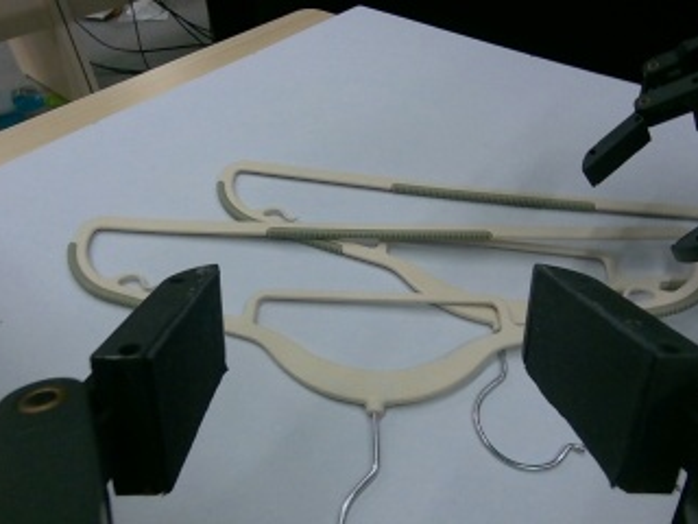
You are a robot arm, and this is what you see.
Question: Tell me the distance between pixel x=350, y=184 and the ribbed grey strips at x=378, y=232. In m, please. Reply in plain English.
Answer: In the real scene, pixel x=350, y=184 and the ribbed grey strips at x=378, y=232 are separated by 0.062m, point to point.

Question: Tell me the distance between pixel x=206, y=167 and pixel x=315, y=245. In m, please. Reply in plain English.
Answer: In the real scene, pixel x=206, y=167 and pixel x=315, y=245 are separated by 0.131m, point to point.

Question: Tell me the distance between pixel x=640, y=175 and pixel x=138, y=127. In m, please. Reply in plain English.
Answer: In the real scene, pixel x=640, y=175 and pixel x=138, y=127 are separated by 0.433m, point to point.

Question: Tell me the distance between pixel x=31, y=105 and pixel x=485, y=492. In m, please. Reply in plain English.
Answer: In the real scene, pixel x=31, y=105 and pixel x=485, y=492 are separated by 2.020m, point to point.

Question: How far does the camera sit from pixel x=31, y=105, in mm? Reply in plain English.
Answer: Along the camera's viewing axis, pixel x=31, y=105 is 1684mm out.

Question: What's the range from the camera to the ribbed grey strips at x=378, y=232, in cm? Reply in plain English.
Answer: In this image, the depth of the ribbed grey strips at x=378, y=232 is roughly 33.1cm.

